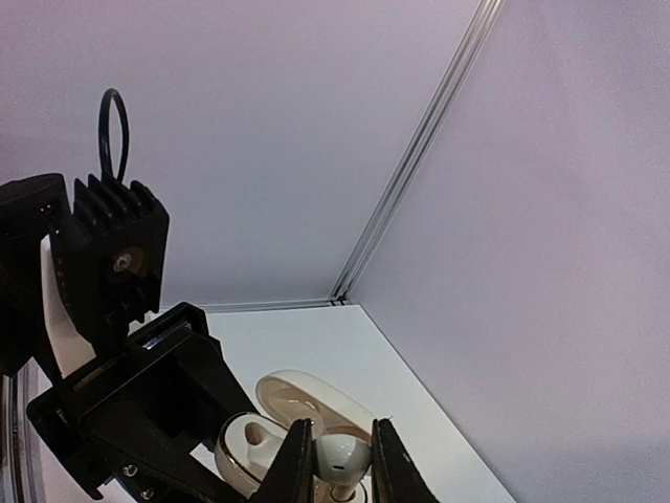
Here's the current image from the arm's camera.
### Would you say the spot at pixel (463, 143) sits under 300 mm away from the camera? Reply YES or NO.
NO.

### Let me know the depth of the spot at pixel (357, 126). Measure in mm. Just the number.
650

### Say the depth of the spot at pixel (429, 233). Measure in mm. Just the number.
737

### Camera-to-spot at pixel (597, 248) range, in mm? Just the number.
470

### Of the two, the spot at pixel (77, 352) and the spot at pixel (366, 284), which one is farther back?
spot at pixel (366, 284)

